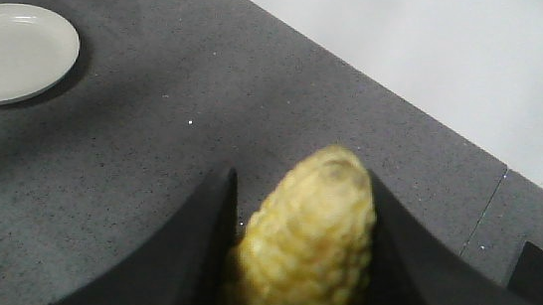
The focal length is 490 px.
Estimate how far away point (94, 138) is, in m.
0.623
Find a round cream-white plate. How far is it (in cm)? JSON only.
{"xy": [28, 47], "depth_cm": 69.8}
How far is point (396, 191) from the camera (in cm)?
65.5
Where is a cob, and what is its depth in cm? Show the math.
Location: (295, 275)
Edges: (243, 236), (370, 250)
Size in pixels = √((370 − 243)² + (250 − 236)²) = 128 px
Actual size ≈ 2.1 cm
Distance from the camera = focal length × actual size / size in pixels = 490 × 2.1 / 128 = 8.0 cm
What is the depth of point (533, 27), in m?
0.618
